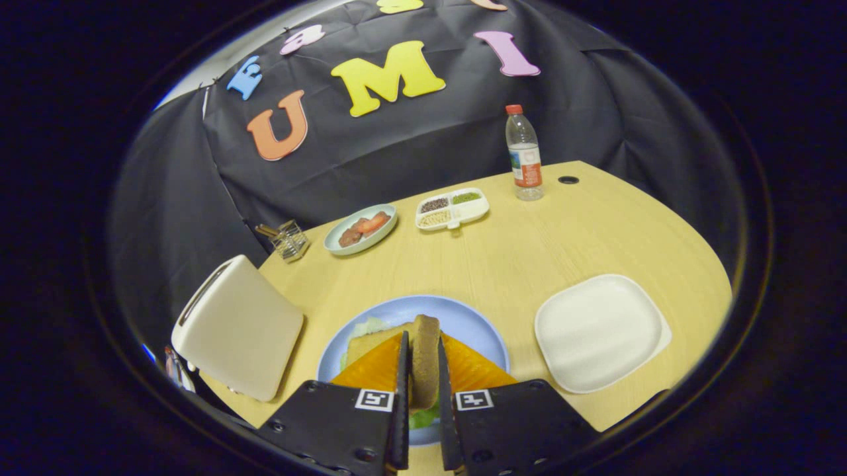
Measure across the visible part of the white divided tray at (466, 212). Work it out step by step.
Physical span ≈ 16.3 cm
Edge pixels: (415, 219), (487, 201)
Span in pixels = √((487 − 415)² + (219 − 201)²) = 74 px
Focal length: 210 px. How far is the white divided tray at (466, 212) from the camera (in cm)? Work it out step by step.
Depth = focal length × physical span ÷ span in pixels = 210 × 16.3 ÷ 74 = 46.3 cm
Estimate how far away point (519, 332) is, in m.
0.19
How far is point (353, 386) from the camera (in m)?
0.07
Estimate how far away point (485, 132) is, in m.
0.63
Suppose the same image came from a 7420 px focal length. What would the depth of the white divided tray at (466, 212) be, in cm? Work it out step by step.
Depth = focal length × physical span ÷ span in pixels = 7420 × 16.3 ÷ 74 = 1634.4 cm
